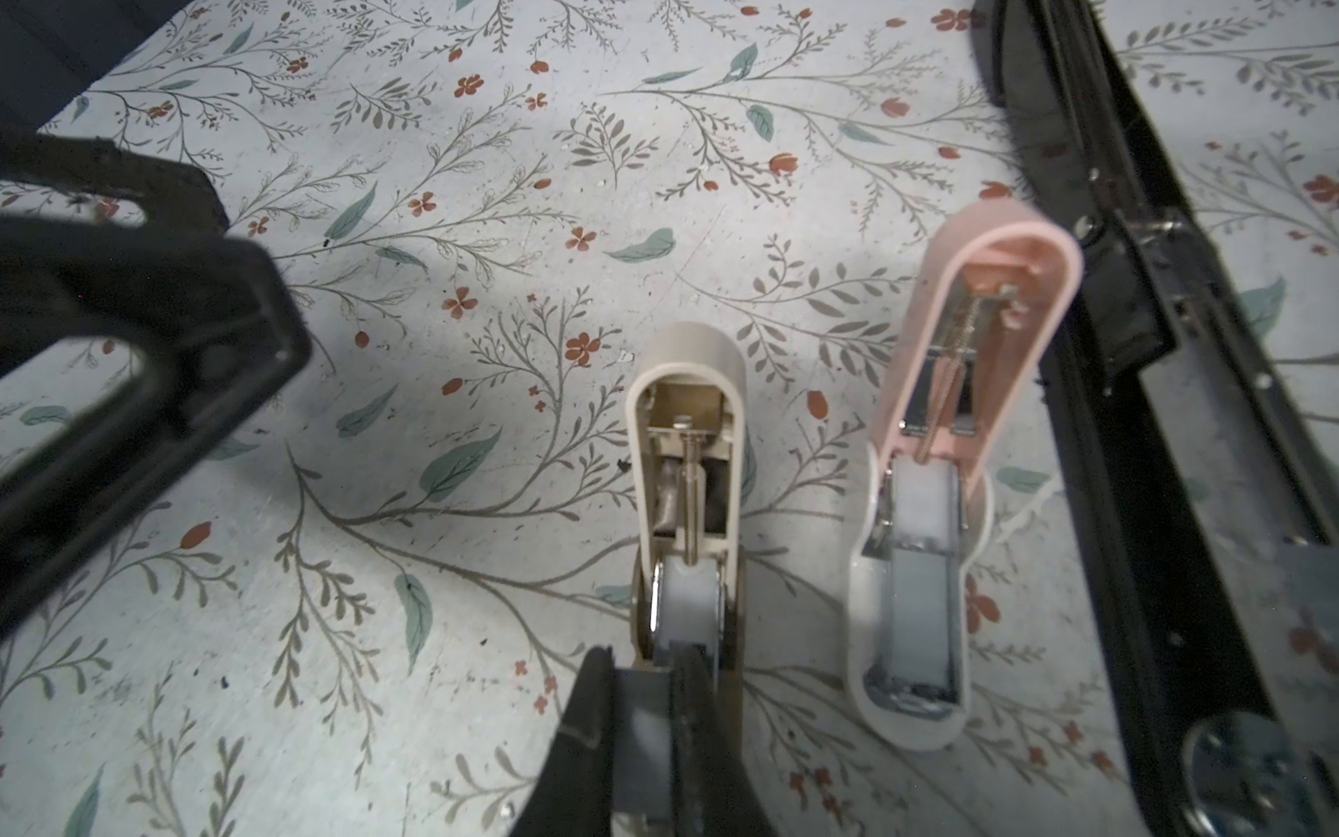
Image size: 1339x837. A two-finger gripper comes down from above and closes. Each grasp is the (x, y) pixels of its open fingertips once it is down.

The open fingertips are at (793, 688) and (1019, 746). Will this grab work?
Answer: No

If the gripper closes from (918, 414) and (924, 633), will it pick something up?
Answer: No

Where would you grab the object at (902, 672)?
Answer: [[813, 497], [1039, 532]]

